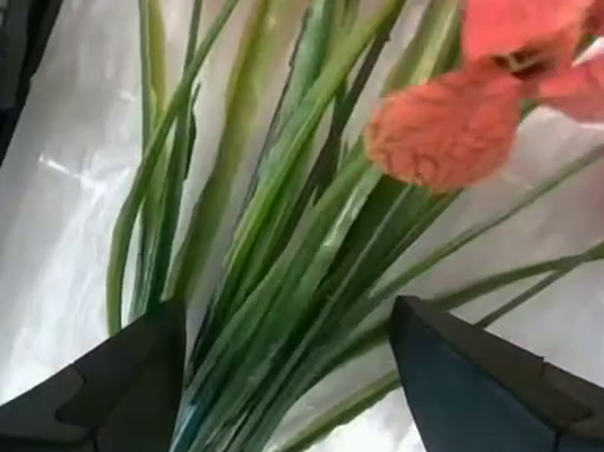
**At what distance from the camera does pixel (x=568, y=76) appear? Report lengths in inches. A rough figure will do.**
3 in

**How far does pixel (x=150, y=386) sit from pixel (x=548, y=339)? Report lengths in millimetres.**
81 mm

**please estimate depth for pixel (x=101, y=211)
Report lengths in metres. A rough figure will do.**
0.10 m

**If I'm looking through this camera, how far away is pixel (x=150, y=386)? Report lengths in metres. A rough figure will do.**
0.07 m

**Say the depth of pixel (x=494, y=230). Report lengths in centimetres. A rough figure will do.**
11 cm

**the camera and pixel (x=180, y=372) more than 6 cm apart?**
yep

